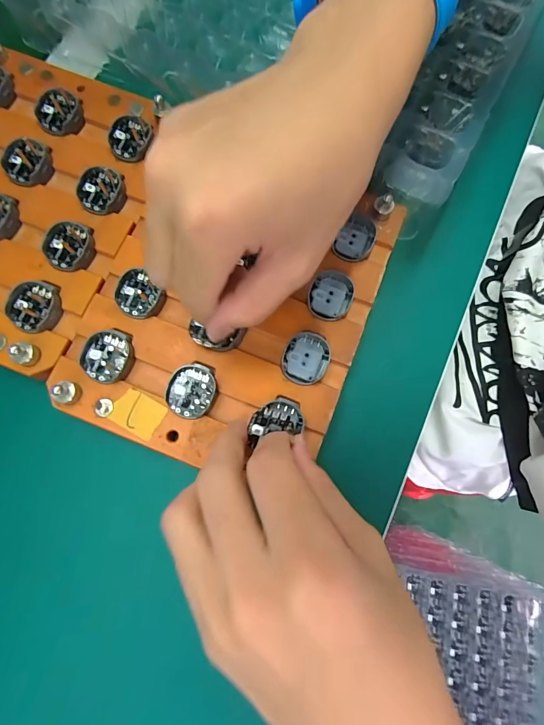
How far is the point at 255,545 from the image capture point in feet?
0.39

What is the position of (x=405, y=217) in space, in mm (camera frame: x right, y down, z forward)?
(81, -88, 223)

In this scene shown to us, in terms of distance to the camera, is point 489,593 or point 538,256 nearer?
point 538,256

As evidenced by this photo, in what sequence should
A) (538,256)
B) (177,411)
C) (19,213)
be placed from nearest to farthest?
1. (177,411)
2. (19,213)
3. (538,256)

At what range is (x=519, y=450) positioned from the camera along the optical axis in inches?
12.88

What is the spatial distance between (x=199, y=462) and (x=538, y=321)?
29.5 centimetres

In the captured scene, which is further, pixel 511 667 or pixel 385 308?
pixel 511 667

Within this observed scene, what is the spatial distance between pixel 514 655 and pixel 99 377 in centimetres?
60.0

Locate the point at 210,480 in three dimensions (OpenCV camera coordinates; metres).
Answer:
(-0.023, 0.044, 0.138)

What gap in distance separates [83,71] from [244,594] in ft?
1.05

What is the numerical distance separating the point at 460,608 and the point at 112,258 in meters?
0.57

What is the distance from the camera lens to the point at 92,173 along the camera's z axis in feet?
0.73

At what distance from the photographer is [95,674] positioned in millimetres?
429

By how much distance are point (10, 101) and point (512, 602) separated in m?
0.72

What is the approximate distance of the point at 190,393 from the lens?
0.20m

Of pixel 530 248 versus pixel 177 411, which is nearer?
pixel 177 411

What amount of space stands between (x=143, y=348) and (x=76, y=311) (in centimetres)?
4.5

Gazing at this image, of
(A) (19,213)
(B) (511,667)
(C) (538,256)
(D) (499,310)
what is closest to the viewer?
(A) (19,213)

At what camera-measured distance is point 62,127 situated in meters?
0.23

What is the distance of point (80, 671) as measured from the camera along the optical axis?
42.6 centimetres

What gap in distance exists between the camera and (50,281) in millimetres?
212

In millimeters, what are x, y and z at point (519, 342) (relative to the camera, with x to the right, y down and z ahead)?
(205, -16, 304)

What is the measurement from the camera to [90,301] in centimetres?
21.0
